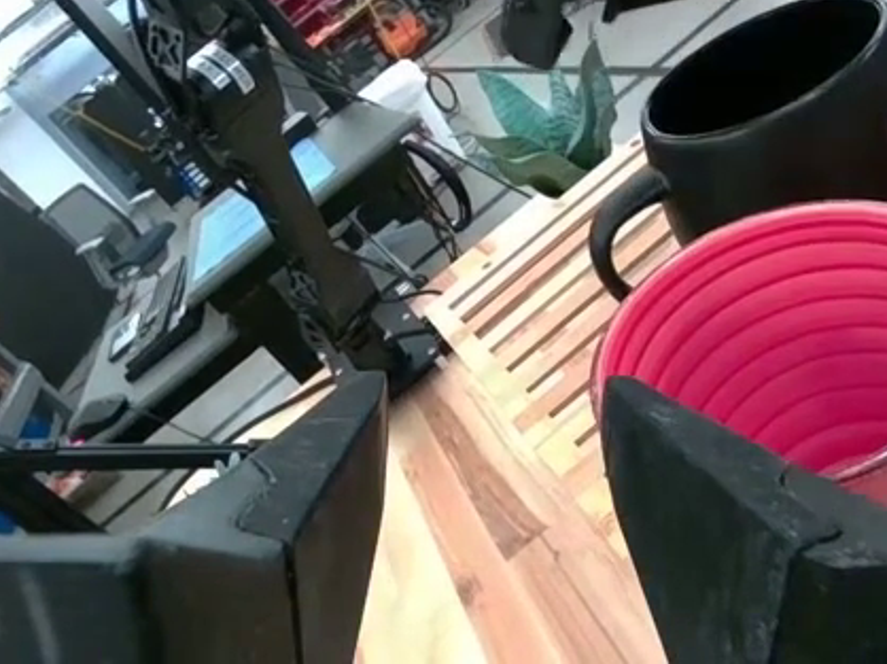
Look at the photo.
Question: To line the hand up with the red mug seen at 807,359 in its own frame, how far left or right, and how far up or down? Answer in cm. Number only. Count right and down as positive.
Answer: +9.3, +2.8

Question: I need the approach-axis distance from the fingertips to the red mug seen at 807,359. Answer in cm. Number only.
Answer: 7.3

